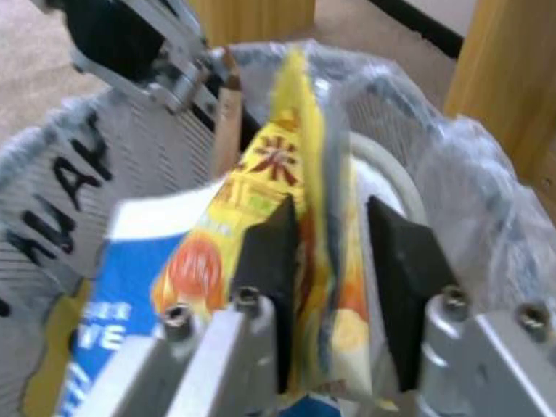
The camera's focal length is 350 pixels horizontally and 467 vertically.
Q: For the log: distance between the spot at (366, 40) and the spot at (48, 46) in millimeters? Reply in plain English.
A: The distance separating the spot at (366, 40) and the spot at (48, 46) is roughly 815 millimeters.
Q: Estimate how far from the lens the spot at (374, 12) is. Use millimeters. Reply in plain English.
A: The image puts the spot at (374, 12) at a depth of 1089 millimeters.
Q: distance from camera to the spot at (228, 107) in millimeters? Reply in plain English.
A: The spot at (228, 107) lies at roughly 183 millimeters from the camera.
